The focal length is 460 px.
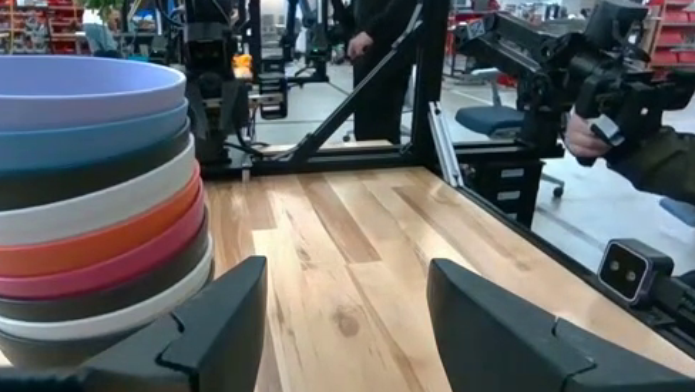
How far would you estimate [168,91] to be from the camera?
248 millimetres

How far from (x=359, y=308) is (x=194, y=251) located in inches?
7.07

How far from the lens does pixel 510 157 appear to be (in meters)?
0.877

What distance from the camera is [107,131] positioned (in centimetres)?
21.9

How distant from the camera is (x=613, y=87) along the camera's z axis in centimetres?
60.5

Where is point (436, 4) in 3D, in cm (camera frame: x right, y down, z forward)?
(13.9, -30.1, 73.9)

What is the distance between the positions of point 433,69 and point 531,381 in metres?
0.757

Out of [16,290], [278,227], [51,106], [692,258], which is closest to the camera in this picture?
[51,106]

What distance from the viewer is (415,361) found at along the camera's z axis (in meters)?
0.357

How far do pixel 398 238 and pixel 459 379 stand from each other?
0.472 meters

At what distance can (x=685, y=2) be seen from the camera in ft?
13.174

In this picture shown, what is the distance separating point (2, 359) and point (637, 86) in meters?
0.716

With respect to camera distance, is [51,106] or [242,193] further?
[242,193]

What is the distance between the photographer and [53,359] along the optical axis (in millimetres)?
241

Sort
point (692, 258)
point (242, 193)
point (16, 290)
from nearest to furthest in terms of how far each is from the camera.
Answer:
point (16, 290)
point (242, 193)
point (692, 258)

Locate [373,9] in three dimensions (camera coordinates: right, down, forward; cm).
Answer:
(10.3, -75.4, 187.9)

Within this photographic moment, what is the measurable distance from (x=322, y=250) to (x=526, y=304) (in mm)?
448

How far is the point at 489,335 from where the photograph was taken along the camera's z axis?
77 mm

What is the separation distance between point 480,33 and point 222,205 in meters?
0.549

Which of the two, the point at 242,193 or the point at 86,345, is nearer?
the point at 86,345

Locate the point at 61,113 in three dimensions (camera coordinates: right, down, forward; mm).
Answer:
(-131, -38, 201)

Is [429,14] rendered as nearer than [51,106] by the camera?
No

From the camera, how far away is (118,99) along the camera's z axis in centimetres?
22.0
